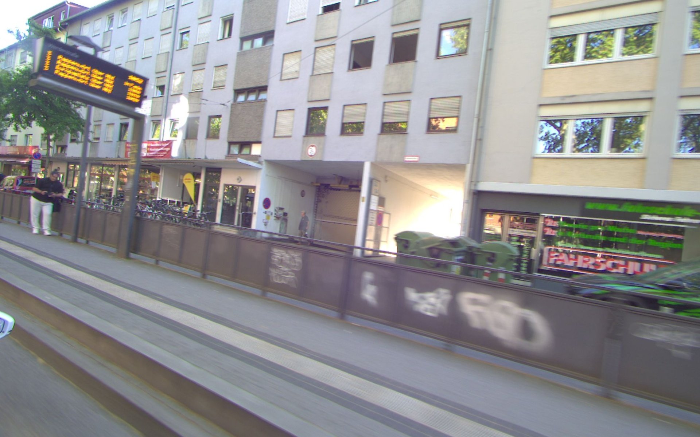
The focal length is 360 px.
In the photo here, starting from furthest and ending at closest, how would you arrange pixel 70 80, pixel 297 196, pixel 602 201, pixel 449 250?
pixel 297 196, pixel 602 201, pixel 449 250, pixel 70 80

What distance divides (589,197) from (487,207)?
2.96 m

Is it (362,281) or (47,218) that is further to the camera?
(47,218)

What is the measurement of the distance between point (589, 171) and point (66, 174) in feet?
120

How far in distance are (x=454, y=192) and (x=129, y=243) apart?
1773cm

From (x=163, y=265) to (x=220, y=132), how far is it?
14545 mm

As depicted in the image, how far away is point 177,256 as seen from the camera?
6596mm

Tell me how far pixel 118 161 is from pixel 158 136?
2846 millimetres

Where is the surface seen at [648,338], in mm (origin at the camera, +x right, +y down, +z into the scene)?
(2566, 922, 3108)

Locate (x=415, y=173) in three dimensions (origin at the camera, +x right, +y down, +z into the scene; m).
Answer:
(2.88, -2.38, 16.11)

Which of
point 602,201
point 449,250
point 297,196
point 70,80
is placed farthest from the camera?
point 297,196

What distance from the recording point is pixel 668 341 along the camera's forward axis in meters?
3.05

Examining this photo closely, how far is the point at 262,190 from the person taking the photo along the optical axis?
724 inches

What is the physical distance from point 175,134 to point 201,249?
63.3 ft

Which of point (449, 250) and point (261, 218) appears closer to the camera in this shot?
point (449, 250)

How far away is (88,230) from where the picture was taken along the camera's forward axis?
836 cm

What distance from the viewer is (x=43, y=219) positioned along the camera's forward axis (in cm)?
893

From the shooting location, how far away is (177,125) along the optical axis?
25.5 meters

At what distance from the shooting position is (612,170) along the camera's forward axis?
10653 millimetres

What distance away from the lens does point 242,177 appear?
18951 millimetres

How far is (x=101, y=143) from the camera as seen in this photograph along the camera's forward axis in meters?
27.1

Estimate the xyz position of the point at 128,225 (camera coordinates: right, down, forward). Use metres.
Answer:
(-4.39, -0.04, 7.07)

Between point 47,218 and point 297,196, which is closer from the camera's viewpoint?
point 47,218
